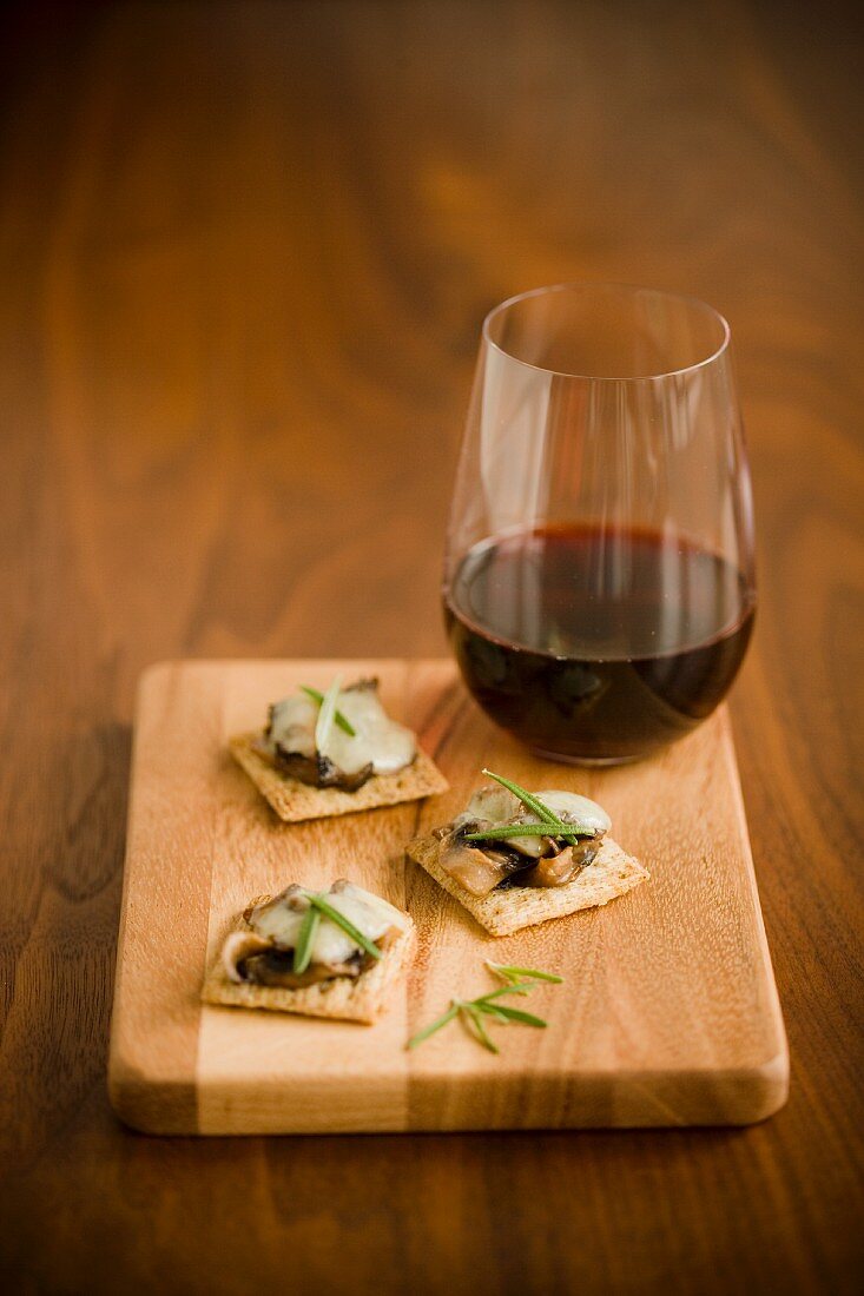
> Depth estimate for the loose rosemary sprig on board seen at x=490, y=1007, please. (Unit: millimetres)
approx. 590 mm
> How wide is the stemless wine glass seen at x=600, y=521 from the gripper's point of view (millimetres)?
approx. 81 mm
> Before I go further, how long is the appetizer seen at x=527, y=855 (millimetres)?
approx. 62 mm
